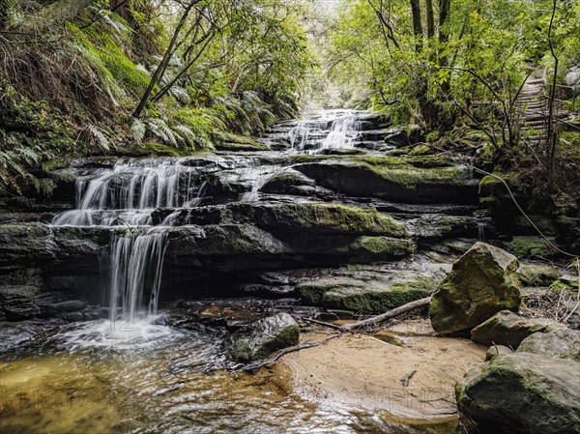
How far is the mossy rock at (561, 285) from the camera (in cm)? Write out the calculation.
Endpoints: (548, 287), (577, 284)
Actual size ≈ 39.9 cm
Size in the image = √((577 − 548)² + (287 − 284)²) = 29 px
Focal length ≈ 320 px
Distance from the camera = focal length × actual size ÷ size in the image = 320 × 39.9 ÷ 29 = 440.3 cm
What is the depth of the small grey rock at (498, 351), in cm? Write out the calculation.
Endpoints: (485, 360), (512, 350)
Actual size ≈ 25.4 cm
Size in the image = √((512 − 485)² + (360 − 350)²) = 29 px
Distance from the camera = focal length × actual size ÷ size in the image = 320 × 25.4 ÷ 29 = 280.3 cm
